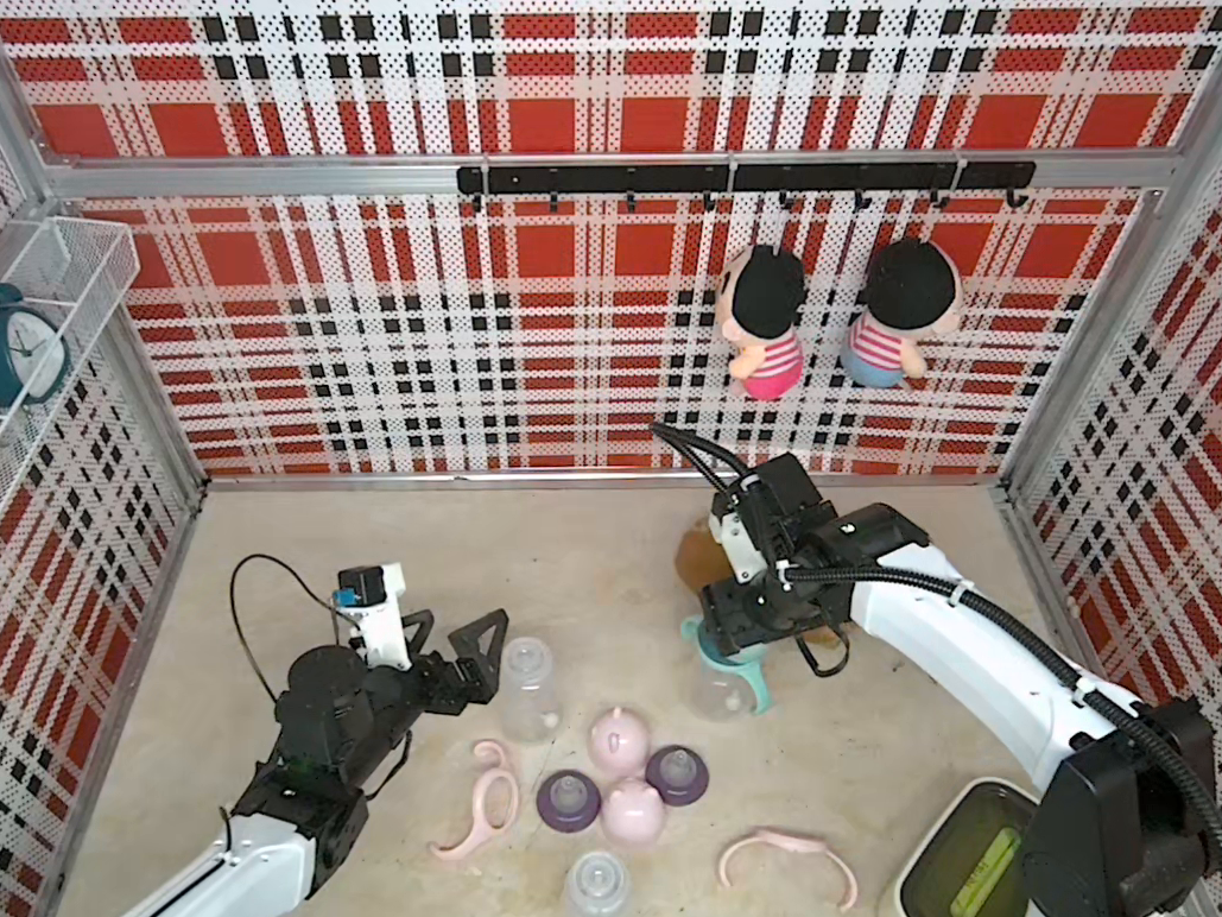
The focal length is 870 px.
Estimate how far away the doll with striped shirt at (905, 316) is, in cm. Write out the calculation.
Endpoints: (881, 387), (929, 244)
True span ≈ 16.1 cm
Span in pixels = √((929 - 881)² + (387 - 244)²) = 151 px
Depth = focal length × true span / span in pixels = 870 × 16.1 / 151 = 92.8 cm
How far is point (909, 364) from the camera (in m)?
0.998
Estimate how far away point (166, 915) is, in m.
0.500
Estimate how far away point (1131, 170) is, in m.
0.909
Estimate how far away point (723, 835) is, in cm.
90.7
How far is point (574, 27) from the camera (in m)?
0.820
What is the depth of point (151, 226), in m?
0.980
